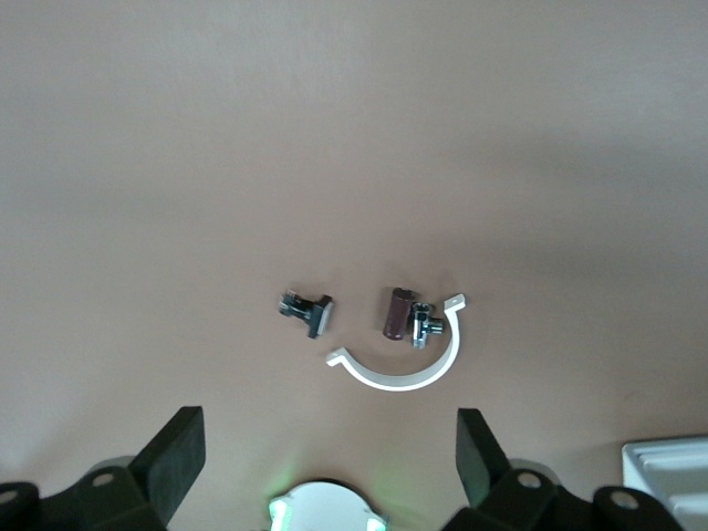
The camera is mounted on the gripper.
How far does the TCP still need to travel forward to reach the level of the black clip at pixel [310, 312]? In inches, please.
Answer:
15.1 in
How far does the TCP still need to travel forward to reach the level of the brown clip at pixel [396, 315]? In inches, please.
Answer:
14.5 in
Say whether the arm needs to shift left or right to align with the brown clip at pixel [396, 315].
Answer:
right
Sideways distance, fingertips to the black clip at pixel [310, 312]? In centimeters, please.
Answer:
left by 5.1 cm
